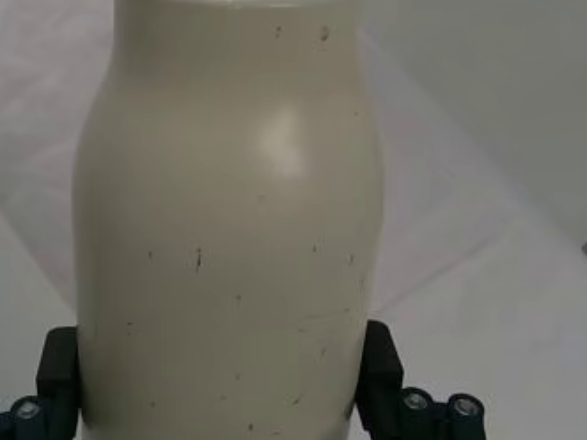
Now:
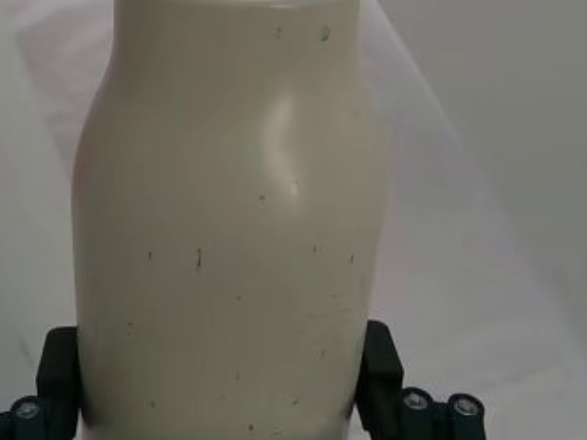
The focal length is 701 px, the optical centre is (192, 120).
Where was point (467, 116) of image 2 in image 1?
[376, 6]
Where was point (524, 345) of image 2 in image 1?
[465, 222]
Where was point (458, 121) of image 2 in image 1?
[368, 13]
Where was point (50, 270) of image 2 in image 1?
out of view
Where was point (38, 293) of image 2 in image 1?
out of view
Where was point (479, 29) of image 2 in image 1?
out of view
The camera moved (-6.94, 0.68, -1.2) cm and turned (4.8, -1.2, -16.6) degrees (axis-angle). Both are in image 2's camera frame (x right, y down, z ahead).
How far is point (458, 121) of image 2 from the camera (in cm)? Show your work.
In image 1: (368, 13)
Lens distortion: small
Without the rotation = (368, 13) rotated by (-4.8, 1.2, 16.6) degrees = (397, 128)
Parallax in x = 397 - 458 = -61 px
Pixels from centre = 397 - 192 = 205 px
Depth = (focal length · move right - pixels from centre · move ahead) / parallax = (701 · (-6.94) - 205 · (-1.2)) / (-61) = (-4864.94 - (-246)) / (-61) = -4618.94 / (-61) = 75.7 cm
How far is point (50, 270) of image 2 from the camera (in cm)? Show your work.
In image 1: out of view, so can't triangulate
Depth ≈ 45.9 cm
